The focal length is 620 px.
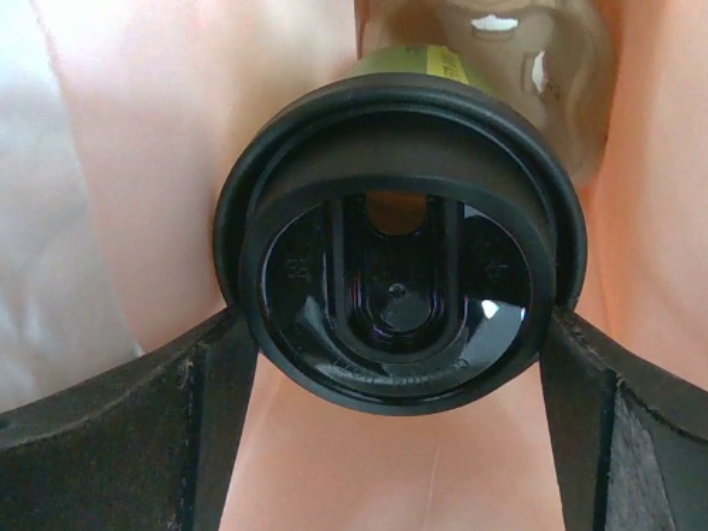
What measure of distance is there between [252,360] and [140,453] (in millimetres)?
56

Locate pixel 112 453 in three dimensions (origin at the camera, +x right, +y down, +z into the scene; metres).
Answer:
(-0.030, 0.024, 0.083)

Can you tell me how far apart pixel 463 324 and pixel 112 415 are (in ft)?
0.256

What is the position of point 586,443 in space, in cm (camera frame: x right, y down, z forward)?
(4.0, 3.0, 10.1)

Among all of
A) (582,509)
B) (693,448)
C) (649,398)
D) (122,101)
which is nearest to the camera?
(693,448)

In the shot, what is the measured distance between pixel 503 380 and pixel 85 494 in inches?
3.74

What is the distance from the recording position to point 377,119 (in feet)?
0.424

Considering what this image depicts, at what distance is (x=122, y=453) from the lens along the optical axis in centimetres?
8.5

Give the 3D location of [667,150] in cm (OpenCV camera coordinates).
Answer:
(9.5, -3.5, 17.4)

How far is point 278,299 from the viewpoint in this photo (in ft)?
0.462

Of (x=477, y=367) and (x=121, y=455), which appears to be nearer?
(x=121, y=455)

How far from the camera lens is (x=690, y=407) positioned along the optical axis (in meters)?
0.078

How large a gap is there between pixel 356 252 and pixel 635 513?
0.076 meters

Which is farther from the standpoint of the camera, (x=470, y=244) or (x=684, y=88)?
(x=684, y=88)

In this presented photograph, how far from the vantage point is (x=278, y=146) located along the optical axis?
13.5cm

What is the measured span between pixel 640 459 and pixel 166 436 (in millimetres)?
69

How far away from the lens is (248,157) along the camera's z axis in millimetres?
135

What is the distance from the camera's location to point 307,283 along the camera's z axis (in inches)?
5.47

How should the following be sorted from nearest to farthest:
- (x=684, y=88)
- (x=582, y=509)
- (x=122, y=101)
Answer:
(x=582, y=509), (x=122, y=101), (x=684, y=88)

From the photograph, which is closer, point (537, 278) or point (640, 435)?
point (640, 435)

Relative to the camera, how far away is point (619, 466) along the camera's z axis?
0.085m

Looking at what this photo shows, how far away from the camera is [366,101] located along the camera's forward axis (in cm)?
12.9
